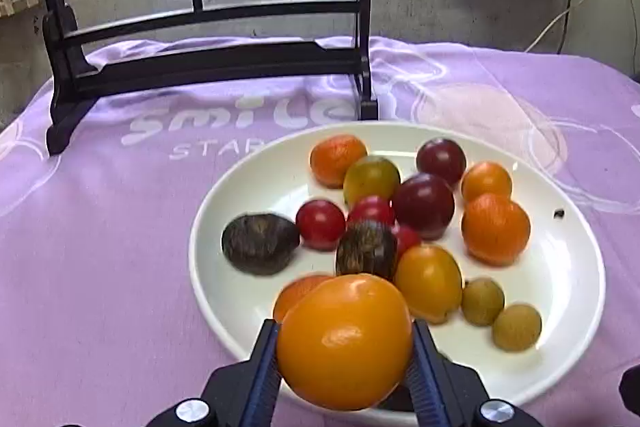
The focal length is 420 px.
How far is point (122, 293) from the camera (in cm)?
24.3
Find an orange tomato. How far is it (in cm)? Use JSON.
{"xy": [487, 178], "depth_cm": 28.3}
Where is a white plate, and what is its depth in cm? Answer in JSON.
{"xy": [559, 276], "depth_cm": 24.6}
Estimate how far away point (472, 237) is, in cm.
25.0
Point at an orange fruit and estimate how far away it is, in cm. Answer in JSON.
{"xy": [347, 339], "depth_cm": 9.8}
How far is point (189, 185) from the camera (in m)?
0.320
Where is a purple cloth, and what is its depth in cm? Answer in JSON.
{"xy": [42, 304], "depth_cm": 22.9}
